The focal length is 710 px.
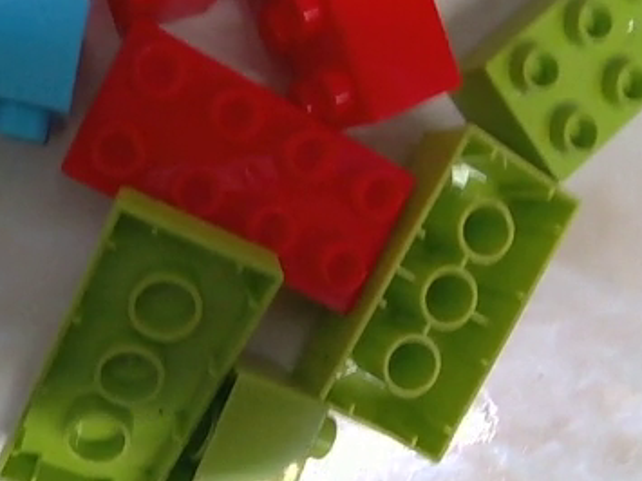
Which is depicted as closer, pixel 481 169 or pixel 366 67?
pixel 366 67

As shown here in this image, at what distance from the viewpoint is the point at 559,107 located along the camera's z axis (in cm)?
15.9

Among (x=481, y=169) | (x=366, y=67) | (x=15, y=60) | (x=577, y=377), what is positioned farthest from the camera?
(x=577, y=377)

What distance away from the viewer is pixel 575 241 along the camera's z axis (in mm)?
187

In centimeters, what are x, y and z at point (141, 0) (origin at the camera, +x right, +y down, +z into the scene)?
(-3.0, -4.0, 11.9)

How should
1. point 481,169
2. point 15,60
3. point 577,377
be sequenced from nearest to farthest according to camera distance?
1. point 15,60
2. point 481,169
3. point 577,377

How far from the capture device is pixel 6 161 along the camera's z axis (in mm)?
138

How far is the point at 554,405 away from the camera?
0.618 feet

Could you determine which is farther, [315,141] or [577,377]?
[577,377]

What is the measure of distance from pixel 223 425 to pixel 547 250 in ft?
0.26

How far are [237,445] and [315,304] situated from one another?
4.4cm

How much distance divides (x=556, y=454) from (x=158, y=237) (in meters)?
0.12

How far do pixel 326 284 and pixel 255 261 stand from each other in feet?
0.07

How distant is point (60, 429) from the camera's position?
132 mm

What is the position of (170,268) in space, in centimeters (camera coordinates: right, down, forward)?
(-2.6, 0.5, 12.3)

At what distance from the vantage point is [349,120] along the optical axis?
5.47 inches

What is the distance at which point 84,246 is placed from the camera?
5.70 inches

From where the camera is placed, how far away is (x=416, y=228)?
14.6 cm

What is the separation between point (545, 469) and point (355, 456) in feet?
0.18

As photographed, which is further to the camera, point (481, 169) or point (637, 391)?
point (637, 391)

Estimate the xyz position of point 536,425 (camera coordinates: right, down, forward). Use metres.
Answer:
(0.055, 0.048, 0.187)

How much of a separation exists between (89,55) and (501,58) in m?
0.09

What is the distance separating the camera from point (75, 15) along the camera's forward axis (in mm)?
112
